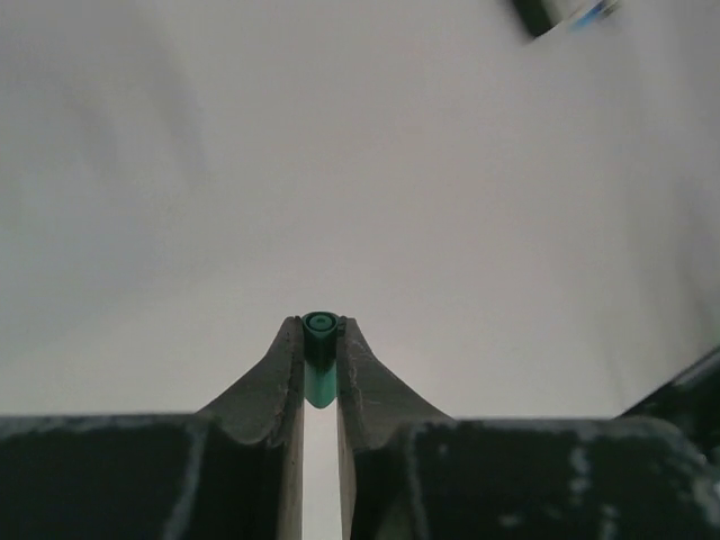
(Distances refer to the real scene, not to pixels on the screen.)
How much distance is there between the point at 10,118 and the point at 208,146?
84 mm

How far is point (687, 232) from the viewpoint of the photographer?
1.249ft

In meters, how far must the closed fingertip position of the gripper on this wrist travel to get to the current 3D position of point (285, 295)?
0.102

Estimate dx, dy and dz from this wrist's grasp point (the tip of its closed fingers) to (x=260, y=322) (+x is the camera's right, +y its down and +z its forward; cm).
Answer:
(-3.9, 0.8, 9.3)

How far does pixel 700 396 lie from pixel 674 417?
3.1 cm

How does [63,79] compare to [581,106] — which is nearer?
[63,79]

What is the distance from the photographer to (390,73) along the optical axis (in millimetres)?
274

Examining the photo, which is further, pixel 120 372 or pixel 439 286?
pixel 439 286

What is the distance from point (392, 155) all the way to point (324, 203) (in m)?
0.050

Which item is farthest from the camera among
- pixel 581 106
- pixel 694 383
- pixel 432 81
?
pixel 694 383

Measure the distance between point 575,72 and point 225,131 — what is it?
0.240 m

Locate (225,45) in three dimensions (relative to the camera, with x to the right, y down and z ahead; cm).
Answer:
(-6.7, -11.1, 23.5)

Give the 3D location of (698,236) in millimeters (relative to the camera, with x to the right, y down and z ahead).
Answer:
(258, -25, 386)

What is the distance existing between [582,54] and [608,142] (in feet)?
0.203

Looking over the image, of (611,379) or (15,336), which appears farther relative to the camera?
(611,379)

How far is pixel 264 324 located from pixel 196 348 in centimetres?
3.5

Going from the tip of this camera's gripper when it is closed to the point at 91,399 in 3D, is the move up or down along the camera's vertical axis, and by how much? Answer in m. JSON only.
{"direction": "down", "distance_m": 0.041}

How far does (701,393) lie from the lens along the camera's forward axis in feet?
1.242

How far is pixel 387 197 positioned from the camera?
27.2 cm

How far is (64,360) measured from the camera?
20.5 centimetres

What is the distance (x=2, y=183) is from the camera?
195 millimetres

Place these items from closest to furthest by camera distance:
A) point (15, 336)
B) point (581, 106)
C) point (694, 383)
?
point (15, 336) < point (581, 106) < point (694, 383)

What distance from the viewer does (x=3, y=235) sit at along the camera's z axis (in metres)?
0.195

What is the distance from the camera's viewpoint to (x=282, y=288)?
24.7cm

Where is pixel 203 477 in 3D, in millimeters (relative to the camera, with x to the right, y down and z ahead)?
(-13, 18, 40)

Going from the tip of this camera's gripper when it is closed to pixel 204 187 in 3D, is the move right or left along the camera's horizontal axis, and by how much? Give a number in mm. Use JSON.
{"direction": "left", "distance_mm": 64}

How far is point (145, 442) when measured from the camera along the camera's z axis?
0.032 metres
